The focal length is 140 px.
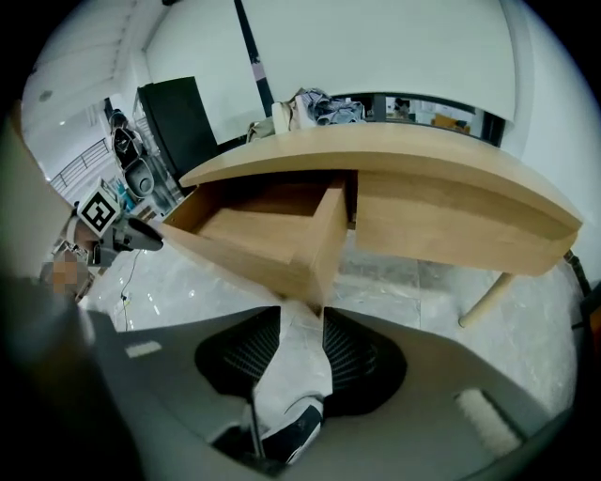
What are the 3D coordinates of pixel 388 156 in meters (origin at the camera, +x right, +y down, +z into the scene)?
(0.077, -0.074, 0.106)

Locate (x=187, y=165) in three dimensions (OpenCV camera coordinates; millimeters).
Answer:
(-713, -453, 682)

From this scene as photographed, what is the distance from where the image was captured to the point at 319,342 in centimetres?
35.7

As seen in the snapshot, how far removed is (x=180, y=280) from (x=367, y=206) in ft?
3.02

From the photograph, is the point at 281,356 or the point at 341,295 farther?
the point at 341,295

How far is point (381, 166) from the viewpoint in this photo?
0.316ft

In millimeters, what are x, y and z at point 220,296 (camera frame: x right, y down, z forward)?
(-343, 242, 523)

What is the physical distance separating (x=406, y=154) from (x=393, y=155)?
0.01m

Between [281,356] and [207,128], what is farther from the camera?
[207,128]

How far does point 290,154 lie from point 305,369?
479 millimetres

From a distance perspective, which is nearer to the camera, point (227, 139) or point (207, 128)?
point (207, 128)

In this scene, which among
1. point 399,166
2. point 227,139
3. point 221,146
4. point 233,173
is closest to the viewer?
point 399,166

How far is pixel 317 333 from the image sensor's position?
1.233 feet

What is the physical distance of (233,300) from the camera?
0.50 m

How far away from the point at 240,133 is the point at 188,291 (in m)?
1.33

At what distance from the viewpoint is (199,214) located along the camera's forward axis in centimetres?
28.6

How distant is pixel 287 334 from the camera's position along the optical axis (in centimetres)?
38.8

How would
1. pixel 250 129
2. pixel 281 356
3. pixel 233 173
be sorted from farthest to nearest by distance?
pixel 250 129
pixel 281 356
pixel 233 173

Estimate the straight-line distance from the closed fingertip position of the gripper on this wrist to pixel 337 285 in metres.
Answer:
0.41

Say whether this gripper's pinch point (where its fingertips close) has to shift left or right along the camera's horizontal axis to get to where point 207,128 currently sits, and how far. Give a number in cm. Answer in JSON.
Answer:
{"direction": "left", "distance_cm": 62.9}

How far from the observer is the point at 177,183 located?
0.67 meters

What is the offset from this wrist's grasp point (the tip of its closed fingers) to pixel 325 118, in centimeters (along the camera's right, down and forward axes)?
(13.4, -70.8, 52.8)

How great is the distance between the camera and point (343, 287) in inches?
18.54

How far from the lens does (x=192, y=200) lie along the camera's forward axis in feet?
0.89

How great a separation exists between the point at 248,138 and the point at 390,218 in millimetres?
1135

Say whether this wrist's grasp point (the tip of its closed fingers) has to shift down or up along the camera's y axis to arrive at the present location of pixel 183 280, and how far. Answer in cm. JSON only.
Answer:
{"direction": "down", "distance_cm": 17.3}
